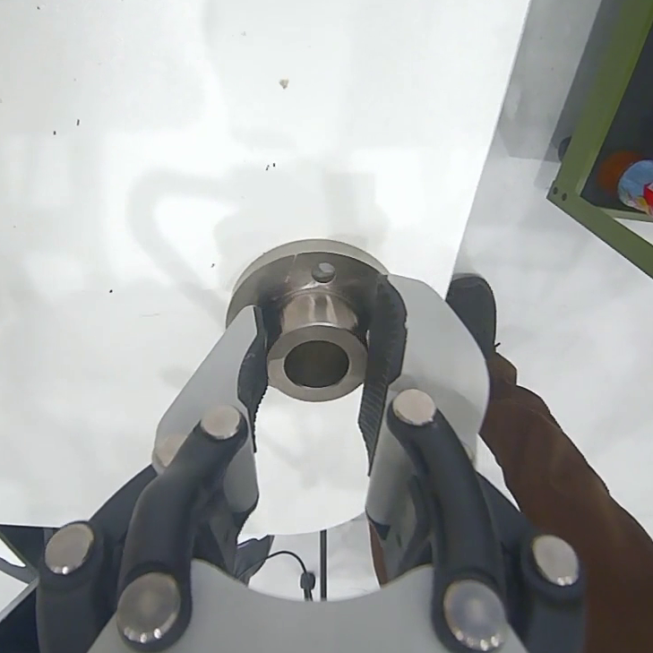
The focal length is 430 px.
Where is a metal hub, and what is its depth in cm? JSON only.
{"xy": [313, 291], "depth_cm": 12.6}
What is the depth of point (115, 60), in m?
0.099
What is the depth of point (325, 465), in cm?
18.6
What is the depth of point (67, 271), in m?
0.132
